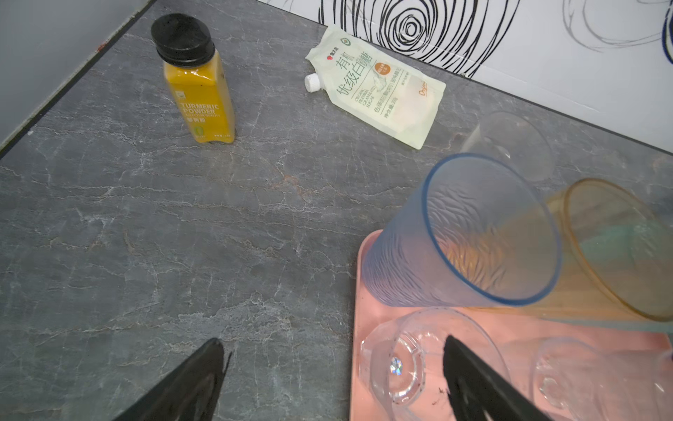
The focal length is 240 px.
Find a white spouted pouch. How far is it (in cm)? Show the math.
Position in the image: (370, 84)
Edge pixels: (309, 52), (434, 118)
Size in pixels = √((434 − 309)² + (118 − 52)²) = 141 px
Actual size ≈ 20.4 cm
Depth = focal length × actual size / size in pixels = 240 × 20.4 / 141 = 34.7 cm
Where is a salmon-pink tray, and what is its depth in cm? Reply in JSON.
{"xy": [505, 328], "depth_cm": 25.6}
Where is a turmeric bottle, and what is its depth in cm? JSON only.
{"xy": [181, 35], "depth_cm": 18.5}
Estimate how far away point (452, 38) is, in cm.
41.6
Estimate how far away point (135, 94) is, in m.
0.280
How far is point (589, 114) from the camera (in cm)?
46.3
